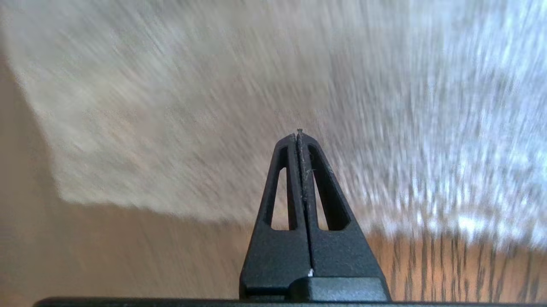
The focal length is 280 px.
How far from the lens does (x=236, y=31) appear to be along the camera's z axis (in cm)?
14.5

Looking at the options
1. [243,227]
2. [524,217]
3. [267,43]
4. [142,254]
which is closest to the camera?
[524,217]

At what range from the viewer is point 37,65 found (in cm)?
23.6

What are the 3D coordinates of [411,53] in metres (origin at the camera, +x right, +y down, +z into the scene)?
(0.056, -0.042, 0.112)

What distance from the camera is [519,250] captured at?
0.117m

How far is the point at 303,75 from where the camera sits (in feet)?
0.442

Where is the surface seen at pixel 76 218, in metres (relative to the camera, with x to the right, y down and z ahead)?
(-0.203, 0.065, 0.281)

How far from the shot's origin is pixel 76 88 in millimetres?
219

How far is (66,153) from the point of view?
0.253 m

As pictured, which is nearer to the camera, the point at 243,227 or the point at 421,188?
the point at 421,188

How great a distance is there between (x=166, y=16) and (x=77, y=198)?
20.8 centimetres

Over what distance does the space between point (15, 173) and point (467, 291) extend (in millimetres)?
430

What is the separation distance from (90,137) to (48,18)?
0.095 m

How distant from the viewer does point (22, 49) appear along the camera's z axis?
240 mm

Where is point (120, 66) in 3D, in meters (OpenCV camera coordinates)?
(-0.107, -0.062, 0.190)

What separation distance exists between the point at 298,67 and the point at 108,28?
0.466ft

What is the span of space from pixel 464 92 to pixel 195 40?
0.137 metres

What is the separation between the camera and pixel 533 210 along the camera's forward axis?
107 mm

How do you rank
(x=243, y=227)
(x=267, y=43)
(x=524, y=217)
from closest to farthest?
(x=524, y=217), (x=267, y=43), (x=243, y=227)

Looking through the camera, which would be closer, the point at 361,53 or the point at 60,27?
the point at 361,53

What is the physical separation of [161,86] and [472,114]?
0.170 metres

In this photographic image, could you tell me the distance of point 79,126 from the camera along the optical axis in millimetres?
231

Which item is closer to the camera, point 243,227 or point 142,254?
point 243,227
